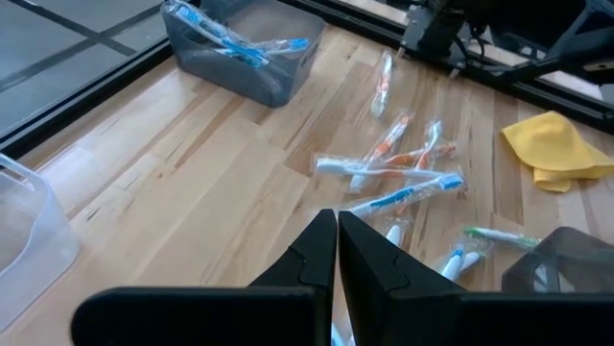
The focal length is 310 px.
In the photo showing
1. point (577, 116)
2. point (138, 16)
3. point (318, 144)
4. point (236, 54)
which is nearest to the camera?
point (318, 144)

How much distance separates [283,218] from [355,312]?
0.252 metres

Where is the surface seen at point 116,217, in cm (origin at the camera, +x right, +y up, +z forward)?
(-18.6, -4.1, 29.9)

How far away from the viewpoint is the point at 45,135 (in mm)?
334

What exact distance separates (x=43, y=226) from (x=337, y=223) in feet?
0.776

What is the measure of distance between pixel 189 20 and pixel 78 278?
1.074 feet

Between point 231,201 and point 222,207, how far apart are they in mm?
12

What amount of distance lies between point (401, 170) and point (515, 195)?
173 mm

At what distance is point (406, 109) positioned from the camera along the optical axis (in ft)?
1.607

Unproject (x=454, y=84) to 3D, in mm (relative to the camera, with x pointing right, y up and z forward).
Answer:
(265, 167, 564)

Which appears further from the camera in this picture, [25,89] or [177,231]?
[25,89]

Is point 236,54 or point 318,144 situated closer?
point 318,144

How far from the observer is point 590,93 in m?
0.625

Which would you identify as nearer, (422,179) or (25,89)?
(422,179)

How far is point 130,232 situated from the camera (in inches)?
11.52

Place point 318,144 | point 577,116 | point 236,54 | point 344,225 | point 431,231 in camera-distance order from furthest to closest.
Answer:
point 577,116
point 236,54
point 318,144
point 431,231
point 344,225

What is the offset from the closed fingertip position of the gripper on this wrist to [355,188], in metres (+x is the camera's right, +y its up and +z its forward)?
(0.045, 0.003, 0.261)

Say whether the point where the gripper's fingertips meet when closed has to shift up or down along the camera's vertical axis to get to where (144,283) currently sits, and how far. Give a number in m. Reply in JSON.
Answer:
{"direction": "down", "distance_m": 0.074}

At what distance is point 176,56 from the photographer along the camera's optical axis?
0.437 meters

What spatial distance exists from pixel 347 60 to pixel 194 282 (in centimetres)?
43.8

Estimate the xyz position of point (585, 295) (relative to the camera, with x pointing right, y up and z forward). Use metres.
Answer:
(0.032, -0.014, 0.036)

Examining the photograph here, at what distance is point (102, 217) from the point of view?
0.295 metres

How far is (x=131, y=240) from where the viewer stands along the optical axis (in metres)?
0.288

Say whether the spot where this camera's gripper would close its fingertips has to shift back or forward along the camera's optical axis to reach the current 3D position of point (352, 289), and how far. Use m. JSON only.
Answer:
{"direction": "back", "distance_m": 0.025}

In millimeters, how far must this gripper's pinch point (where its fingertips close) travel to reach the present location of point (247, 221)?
226

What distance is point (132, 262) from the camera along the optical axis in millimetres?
276

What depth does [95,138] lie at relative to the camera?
349mm
